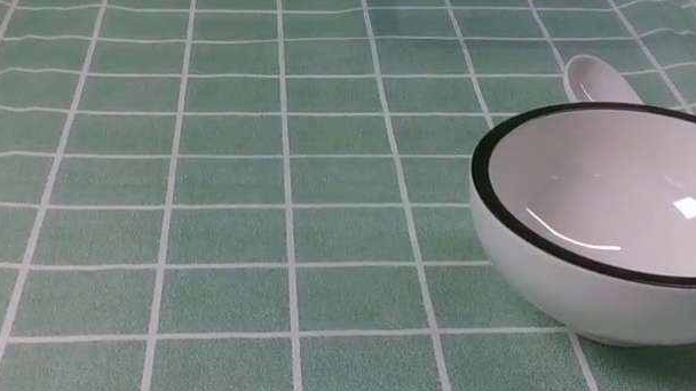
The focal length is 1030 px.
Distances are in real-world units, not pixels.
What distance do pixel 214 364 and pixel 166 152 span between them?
0.14 metres

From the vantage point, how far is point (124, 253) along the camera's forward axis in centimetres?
38.5

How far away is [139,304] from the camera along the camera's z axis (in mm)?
361

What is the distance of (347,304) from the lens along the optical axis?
366 millimetres

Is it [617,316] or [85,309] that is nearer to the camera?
[617,316]

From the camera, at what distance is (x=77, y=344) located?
343mm

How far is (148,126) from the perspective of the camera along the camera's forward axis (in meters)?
0.47

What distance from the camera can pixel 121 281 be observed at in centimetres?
37.2

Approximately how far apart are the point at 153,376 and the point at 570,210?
0.16m

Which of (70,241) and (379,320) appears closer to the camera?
(379,320)

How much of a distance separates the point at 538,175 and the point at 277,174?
119 mm

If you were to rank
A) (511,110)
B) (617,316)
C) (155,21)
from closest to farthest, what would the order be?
(617,316), (511,110), (155,21)

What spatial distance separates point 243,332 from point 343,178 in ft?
0.35

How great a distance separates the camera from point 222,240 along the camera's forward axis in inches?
15.53

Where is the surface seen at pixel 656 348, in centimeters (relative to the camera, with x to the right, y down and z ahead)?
(10.5, 5.2, 35.0)

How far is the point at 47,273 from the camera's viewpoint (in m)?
0.37

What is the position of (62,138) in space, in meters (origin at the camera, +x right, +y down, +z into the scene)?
(-0.124, -0.025, 0.454)

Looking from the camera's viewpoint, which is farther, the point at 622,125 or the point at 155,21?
the point at 155,21

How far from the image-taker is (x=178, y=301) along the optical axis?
14.30 inches

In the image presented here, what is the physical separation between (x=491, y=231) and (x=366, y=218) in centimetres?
9.7

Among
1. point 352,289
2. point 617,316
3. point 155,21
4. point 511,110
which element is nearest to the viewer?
point 617,316

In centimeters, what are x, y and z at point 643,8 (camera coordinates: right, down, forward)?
(16.8, -10.6, 59.1)

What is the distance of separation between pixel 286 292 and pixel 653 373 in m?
0.13
